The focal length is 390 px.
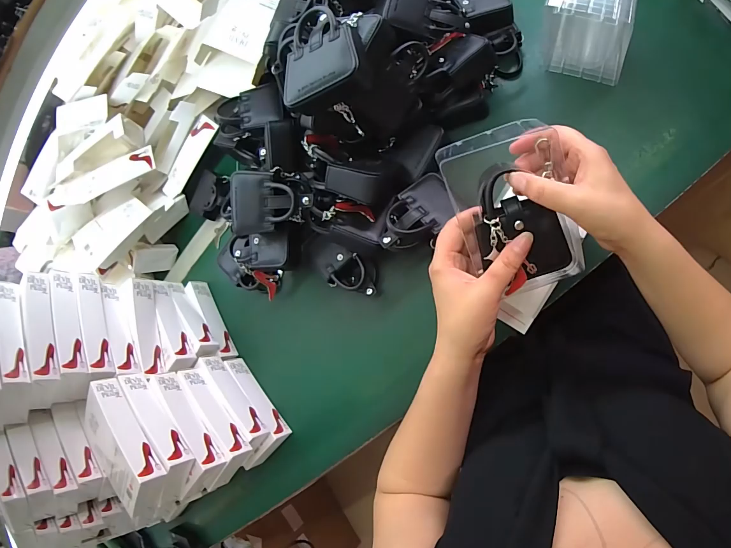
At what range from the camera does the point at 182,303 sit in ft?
1.851

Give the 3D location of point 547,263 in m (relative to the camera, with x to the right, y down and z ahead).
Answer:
(0.150, -0.010, 0.301)

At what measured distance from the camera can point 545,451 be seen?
9.25 inches

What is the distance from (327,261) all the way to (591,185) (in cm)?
31.9

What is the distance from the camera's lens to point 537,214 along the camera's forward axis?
0.291 metres

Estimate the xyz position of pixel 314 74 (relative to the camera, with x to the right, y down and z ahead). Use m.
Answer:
(-0.054, -0.170, 0.309)

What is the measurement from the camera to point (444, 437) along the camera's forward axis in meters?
0.338

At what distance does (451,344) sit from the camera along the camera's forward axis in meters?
0.315

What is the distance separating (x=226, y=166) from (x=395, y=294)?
0.394 m

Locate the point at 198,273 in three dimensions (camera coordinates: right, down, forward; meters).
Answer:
(-0.296, -0.003, 0.644)

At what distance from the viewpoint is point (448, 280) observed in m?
0.317

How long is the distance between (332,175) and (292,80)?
0.116 metres

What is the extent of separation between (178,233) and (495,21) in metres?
0.630

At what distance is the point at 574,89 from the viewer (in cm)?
41.0

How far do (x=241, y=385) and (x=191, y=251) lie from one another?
0.266m

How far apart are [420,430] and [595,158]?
0.935 ft

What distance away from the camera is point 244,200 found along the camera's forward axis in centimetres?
44.7

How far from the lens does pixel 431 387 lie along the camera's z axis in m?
0.335
